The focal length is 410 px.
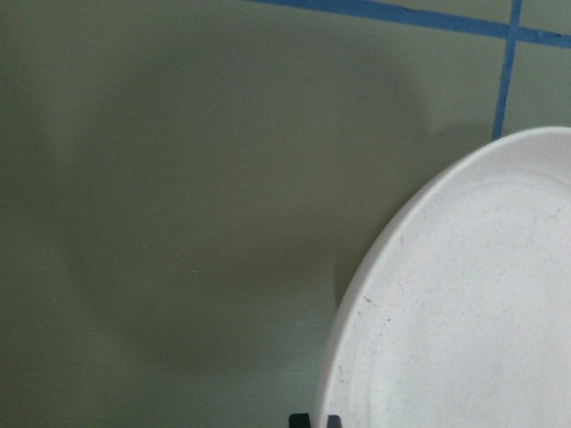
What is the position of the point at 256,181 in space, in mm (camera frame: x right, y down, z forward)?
(-18, -21, 248)

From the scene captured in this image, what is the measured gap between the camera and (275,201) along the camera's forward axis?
0.256 meters

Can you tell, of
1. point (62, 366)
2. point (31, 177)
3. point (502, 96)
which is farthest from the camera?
point (502, 96)

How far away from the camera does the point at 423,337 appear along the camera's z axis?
0.715 feet

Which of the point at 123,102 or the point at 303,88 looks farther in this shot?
the point at 303,88

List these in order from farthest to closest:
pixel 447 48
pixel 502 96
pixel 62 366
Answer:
1. pixel 502 96
2. pixel 447 48
3. pixel 62 366

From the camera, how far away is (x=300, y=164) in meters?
0.256

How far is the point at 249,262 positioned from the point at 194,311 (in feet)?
0.146

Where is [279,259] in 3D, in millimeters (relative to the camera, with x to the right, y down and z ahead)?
(-4, 28, 267)

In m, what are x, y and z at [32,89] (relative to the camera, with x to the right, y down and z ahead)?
(-0.117, -0.059, 0.192)

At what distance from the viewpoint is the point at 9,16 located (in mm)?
182

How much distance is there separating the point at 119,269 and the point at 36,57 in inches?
4.40

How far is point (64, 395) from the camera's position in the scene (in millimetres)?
232

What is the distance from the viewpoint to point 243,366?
27.5 cm

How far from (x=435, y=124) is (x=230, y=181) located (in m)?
0.152

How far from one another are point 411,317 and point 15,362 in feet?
0.695

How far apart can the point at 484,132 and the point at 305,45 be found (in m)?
0.158

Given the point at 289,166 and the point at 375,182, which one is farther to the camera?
the point at 375,182

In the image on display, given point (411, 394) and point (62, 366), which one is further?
point (62, 366)

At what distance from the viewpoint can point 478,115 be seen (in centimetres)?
30.5

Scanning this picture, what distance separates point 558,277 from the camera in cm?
22.5

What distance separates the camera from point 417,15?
26.5 centimetres
